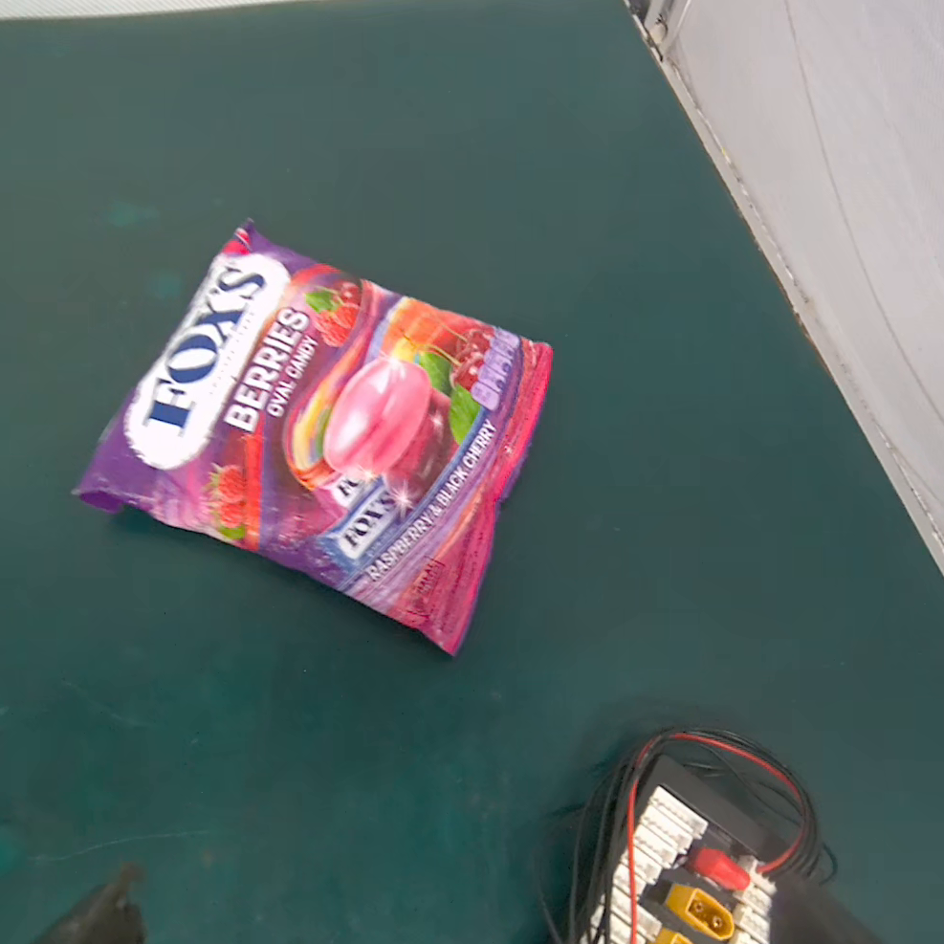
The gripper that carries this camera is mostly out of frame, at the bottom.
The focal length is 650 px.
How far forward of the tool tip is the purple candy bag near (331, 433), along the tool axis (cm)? 17.0
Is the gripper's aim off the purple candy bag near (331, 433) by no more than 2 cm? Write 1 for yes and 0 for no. 0
